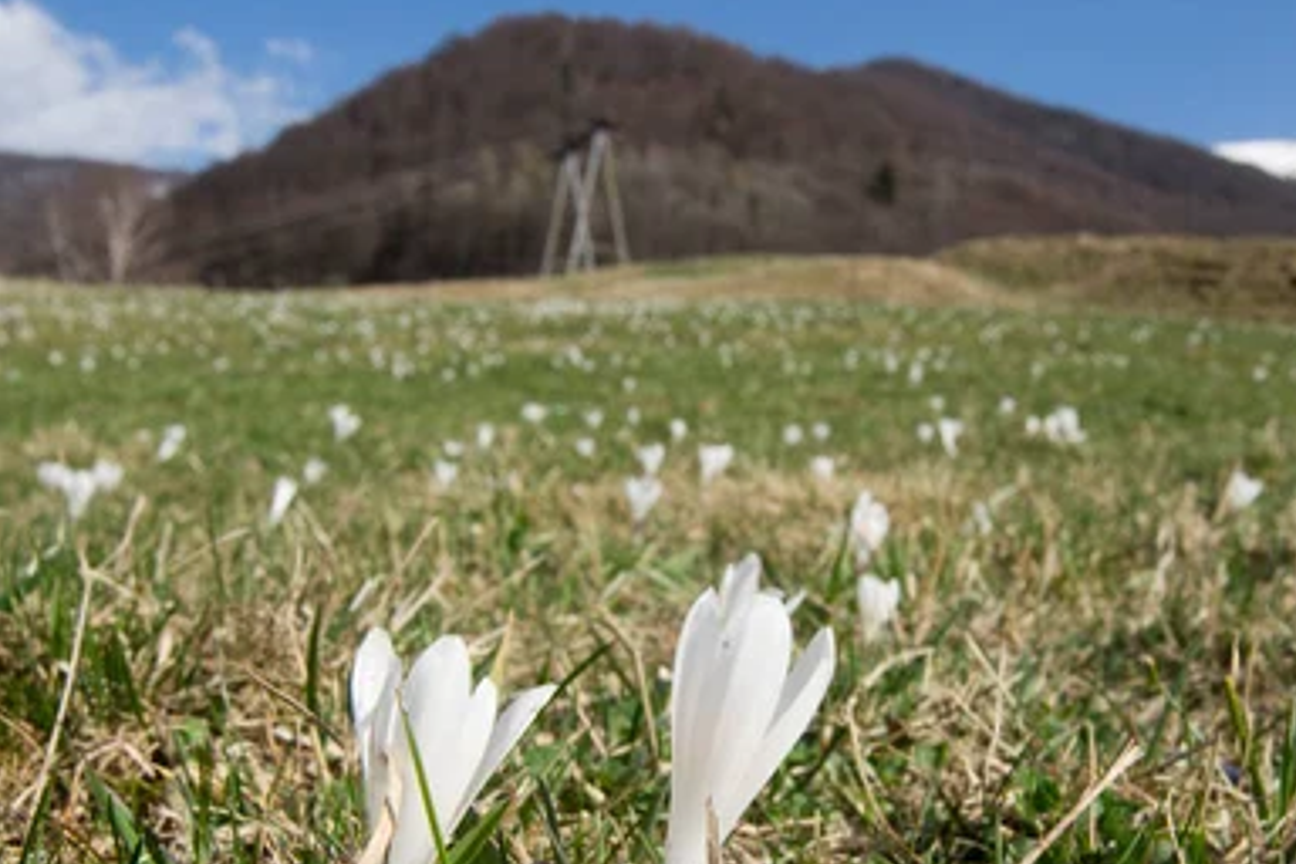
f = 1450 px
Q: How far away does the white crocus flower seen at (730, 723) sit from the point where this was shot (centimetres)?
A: around 18.2 cm
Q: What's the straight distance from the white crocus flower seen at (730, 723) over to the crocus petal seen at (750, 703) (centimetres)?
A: around 0.4 cm
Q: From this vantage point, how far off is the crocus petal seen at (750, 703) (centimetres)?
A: around 18.1 cm
